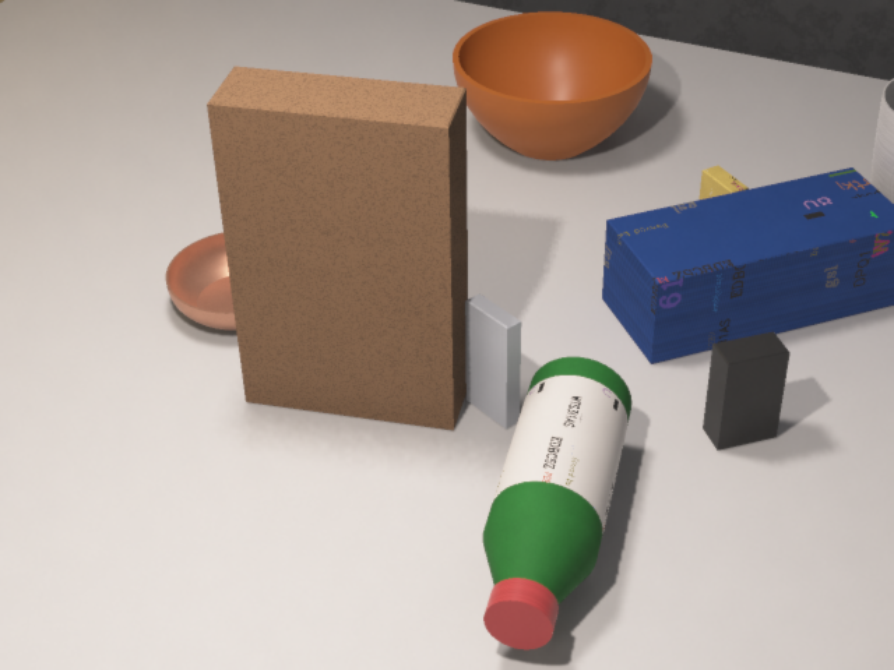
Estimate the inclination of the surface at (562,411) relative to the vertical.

85 degrees

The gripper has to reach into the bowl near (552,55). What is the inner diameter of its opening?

4.8 inches

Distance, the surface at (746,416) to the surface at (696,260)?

3.7 inches

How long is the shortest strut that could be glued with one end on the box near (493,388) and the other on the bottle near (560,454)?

0.3 inches

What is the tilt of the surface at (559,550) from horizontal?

42 degrees

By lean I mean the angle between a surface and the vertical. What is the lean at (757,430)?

0 degrees

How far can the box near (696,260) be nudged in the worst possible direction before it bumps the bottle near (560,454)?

2.6 inches

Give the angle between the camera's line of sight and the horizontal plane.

38 degrees

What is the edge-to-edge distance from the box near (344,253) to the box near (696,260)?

3.9 inches

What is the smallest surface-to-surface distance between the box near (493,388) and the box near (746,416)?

3.7 inches

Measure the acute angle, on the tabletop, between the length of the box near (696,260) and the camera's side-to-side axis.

19 degrees

